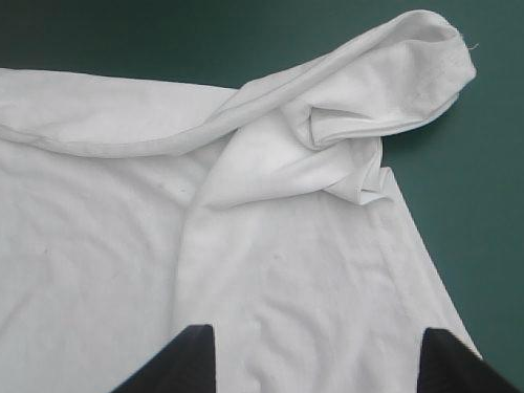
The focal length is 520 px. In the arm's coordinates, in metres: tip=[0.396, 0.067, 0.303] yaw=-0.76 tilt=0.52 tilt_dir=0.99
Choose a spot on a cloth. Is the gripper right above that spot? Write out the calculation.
Cloth: pixel (148, 209)
Spot straight below the gripper: (344, 327)
Error right in the image ≈ -0.135 m
Error up in the image ≈ 0.078 m
Image right, in the arm's axes = (cos(yaw), sin(yaw)) = (cos(-0.76), sin(-0.76)) = (0.725, -0.689)
Image up, in the arm's axes = (-sin(yaw), cos(yaw)) = (0.689, 0.725)
Move = error right * image right + error up * image up = -0.135 * (0.725, -0.689) + 0.078 * (0.689, 0.725) = (-0.044, 0.150) m
Goal = tip + move = (0.396, 0.067) + (-0.044, 0.150) = (0.352, 0.217) m
Length of the move = sqrt((-0.044)^2 + 0.150^2) = 0.156 m
Lined up (within 0.02 m)? 0.156 >= 0.02, so no
